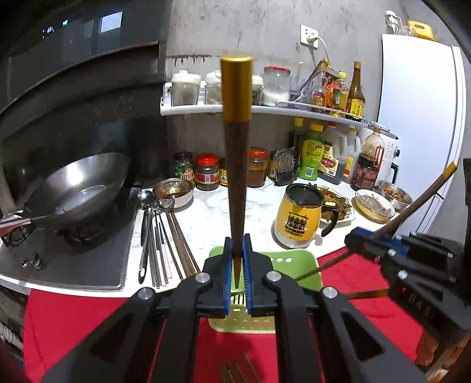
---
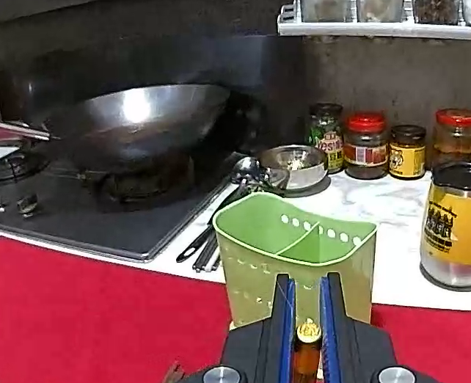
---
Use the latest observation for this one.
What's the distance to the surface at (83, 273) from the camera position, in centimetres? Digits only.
59.4
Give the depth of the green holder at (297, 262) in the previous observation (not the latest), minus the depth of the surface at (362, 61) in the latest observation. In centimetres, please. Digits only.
-55.3
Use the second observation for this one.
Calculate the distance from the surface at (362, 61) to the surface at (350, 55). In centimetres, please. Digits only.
2.4
